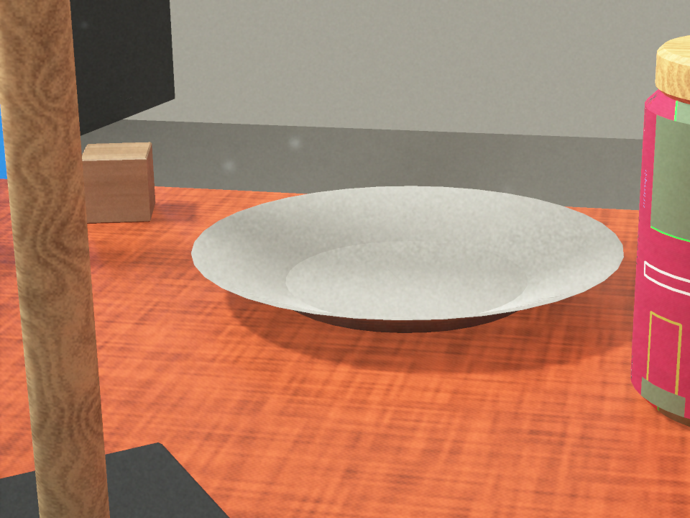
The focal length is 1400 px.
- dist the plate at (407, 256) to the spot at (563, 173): 378.9 centimetres
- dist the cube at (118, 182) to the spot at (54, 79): 39.7 centimetres
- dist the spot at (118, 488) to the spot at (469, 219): 31.0 centimetres
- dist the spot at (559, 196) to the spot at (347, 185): 64.7 centimetres
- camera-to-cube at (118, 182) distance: 72.4 centimetres
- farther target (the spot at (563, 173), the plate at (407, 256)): The spot at (563, 173)
